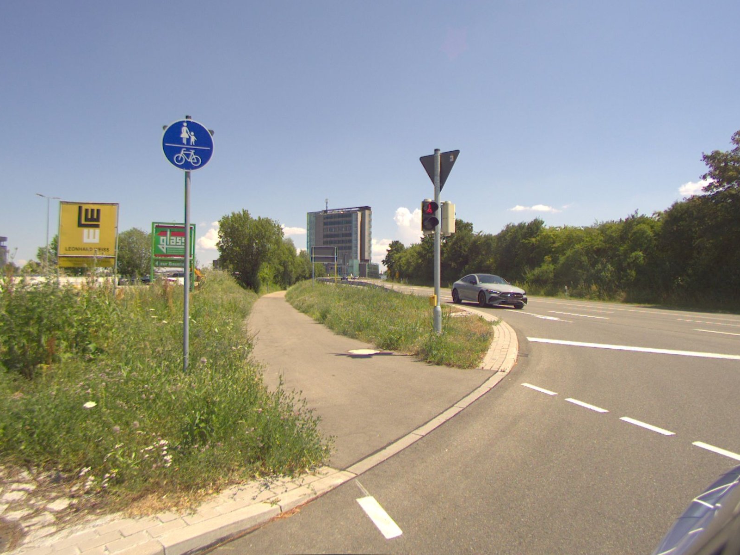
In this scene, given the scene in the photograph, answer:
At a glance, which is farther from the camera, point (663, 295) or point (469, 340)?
point (663, 295)

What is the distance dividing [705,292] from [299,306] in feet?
85.8

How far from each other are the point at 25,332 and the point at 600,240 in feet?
147

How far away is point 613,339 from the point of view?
32.8 ft

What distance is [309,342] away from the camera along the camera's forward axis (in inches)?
419

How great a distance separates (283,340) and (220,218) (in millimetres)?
37300

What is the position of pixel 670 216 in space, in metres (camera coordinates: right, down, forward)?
(21.12, -4.17, 33.89)

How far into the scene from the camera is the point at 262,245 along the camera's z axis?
43776mm

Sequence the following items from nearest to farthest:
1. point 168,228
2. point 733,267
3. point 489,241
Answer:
point 168,228
point 733,267
point 489,241

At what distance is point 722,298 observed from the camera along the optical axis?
99.5 ft

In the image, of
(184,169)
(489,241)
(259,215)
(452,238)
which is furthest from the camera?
(452,238)

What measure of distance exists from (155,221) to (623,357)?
17060 mm

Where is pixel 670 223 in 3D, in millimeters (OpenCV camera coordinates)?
(21128, -3688, 33923)

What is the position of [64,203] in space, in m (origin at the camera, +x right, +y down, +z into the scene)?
(-6.97, -1.64, 10.03)

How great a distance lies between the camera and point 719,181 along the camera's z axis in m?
30.4

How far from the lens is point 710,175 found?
99.9 feet

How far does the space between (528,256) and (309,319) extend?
138 ft

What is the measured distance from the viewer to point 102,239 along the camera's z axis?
10183 millimetres

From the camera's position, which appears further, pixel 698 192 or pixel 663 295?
pixel 663 295

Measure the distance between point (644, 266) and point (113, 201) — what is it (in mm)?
37808

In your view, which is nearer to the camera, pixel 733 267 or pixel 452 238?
pixel 733 267

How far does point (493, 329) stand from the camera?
1007 centimetres

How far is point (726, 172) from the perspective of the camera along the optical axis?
2843 centimetres
